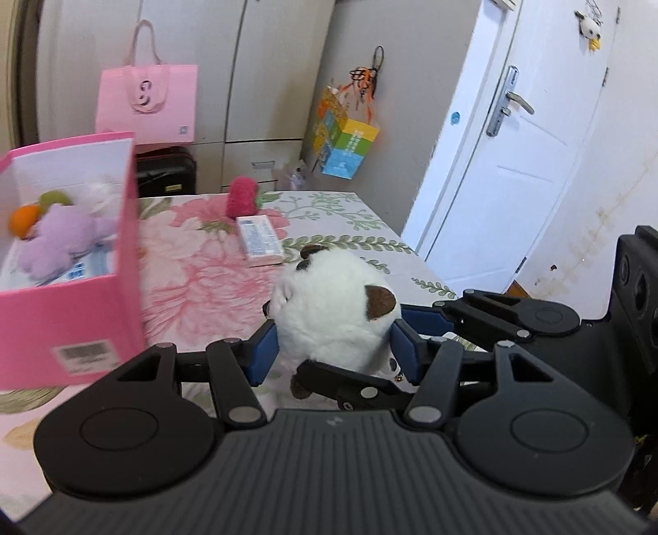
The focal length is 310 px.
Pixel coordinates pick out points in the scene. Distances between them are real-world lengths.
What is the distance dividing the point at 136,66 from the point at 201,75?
0.235 m

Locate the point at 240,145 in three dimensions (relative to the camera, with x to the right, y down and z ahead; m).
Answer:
(-0.348, -0.413, 1.083)

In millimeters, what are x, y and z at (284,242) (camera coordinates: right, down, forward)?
(-61, -15, 389)

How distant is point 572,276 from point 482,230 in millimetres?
711

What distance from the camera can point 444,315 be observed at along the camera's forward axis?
178 millimetres

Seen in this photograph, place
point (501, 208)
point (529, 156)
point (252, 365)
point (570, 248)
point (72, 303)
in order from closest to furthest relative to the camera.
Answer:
point (252, 365) → point (72, 303) → point (529, 156) → point (501, 208) → point (570, 248)

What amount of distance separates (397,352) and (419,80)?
773mm

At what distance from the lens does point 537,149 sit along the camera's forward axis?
2.838ft

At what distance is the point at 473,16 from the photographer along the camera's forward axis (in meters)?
0.499

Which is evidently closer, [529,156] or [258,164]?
[529,156]

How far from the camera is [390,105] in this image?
0.797 metres

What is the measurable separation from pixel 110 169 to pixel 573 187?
1.687 meters

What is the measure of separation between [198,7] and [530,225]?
1552 millimetres

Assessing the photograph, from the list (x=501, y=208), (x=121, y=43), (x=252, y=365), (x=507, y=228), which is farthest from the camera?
(x=507, y=228)

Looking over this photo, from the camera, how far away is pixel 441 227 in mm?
897

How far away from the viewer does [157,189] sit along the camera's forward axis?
2.519 ft

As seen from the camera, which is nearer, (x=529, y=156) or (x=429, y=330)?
(x=429, y=330)

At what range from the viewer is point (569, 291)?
3.934ft

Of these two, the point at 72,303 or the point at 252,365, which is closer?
the point at 252,365

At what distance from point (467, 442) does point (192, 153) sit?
3.769 feet

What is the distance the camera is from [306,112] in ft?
3.780

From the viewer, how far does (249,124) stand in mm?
1047

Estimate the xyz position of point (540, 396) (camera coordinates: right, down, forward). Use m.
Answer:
(0.051, 0.035, 0.056)
